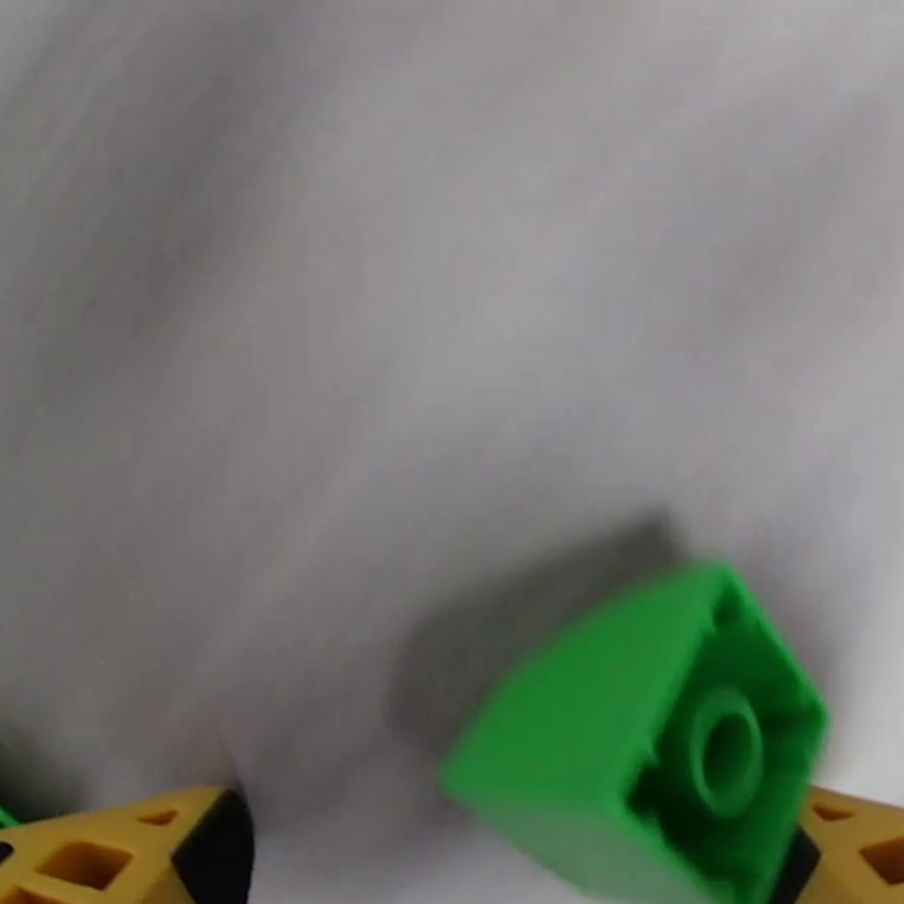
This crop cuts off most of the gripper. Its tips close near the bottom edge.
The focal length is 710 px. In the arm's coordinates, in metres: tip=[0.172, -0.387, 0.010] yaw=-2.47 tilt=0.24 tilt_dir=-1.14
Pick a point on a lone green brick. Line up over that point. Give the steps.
Lone green brick: pixel (637, 756)
Spot straight below the gripper: (490, 836)
Error right in the picture ≈ 0.010 m
Error up in the picture ≈ 0.033 m
Picture right, in the arm's axes = (cos(yaw), sin(yaw)) = (cos(-2.47), sin(-2.47)) = (-0.783, -0.622)
Picture up, in the arm's axes = (-sin(yaw), cos(yaw)) = (0.622, -0.783)
Move = error right × picture right + error up × picture up = 0.010 × (-0.783, -0.622) + 0.033 × (0.622, -0.783) = (0.013, -0.032) m
New position = tip + move = (0.172, -0.387) + (0.013, -0.032) = (0.185, -0.419) m
Length of the move = √(0.013² + (-0.032)²) = 0.035 m
Lined up before the move (within 0.02 m)? 0.035 ≥ 0.02, so no
